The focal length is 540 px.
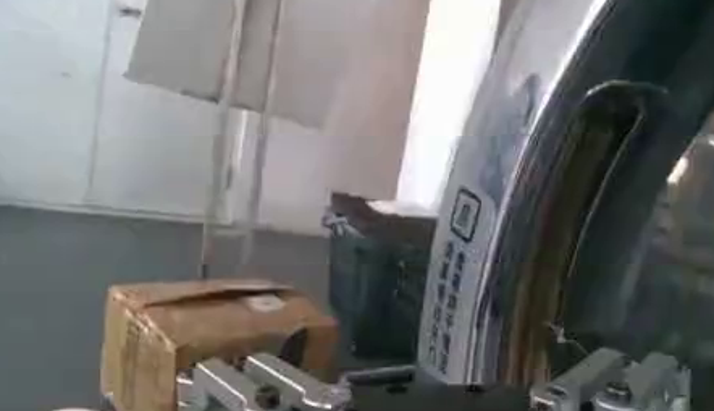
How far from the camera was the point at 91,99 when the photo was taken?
309.0 centimetres

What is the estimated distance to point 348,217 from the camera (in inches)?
63.14

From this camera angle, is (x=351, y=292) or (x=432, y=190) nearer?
(x=351, y=292)

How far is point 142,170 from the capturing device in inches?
128.16

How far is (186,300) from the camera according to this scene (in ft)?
3.644

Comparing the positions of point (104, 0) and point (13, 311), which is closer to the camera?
point (13, 311)

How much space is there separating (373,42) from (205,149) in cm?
124.0

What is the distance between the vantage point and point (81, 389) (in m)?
1.214

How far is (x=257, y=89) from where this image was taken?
59.21 inches

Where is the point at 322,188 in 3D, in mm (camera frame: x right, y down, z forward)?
(-210, -106, 3420)

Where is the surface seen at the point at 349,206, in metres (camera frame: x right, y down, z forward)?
(-0.018, 0.003, 1.680)

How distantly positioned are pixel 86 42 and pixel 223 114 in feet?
7.016

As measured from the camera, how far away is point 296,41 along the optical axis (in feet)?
5.036

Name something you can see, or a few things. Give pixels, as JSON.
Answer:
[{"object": "chrome ring", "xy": [558, 293]}]

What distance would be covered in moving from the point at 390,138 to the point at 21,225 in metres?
2.073

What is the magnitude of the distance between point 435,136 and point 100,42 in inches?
82.92

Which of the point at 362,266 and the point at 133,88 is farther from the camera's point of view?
the point at 133,88

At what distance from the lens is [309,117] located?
167.0 cm
